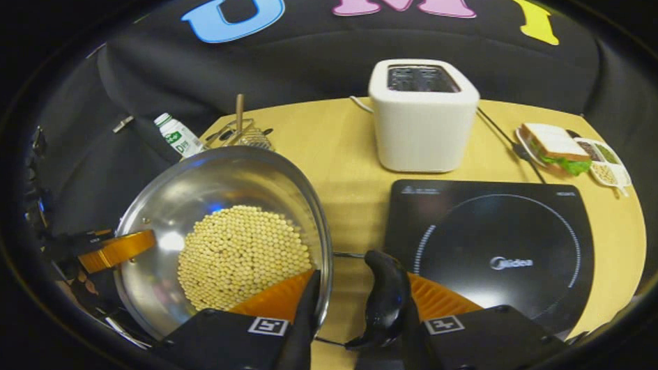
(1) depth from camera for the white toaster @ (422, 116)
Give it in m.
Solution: Close to 0.198 m.
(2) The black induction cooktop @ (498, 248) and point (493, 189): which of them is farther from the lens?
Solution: Point (493, 189) lies farther out.
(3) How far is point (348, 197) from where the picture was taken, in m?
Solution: I'd estimate 0.310 m.
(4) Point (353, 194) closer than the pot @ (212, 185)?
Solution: No
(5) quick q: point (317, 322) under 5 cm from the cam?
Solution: No
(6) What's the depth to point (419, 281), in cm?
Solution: It's roughly 10.7 cm from the lens.
